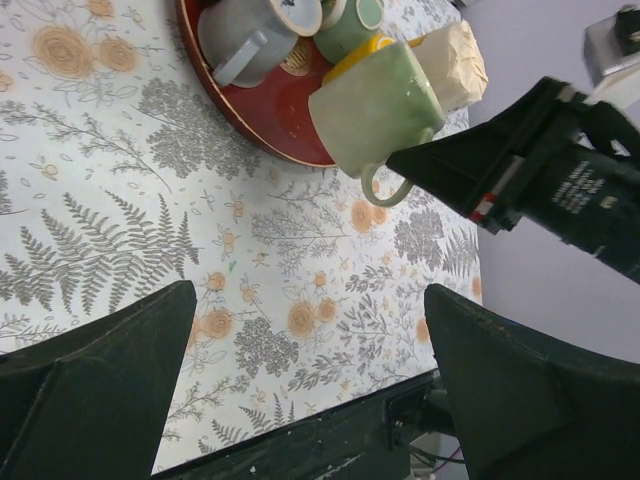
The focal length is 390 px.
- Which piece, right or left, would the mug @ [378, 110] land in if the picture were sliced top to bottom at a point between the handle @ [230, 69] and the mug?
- right
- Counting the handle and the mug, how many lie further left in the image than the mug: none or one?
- one
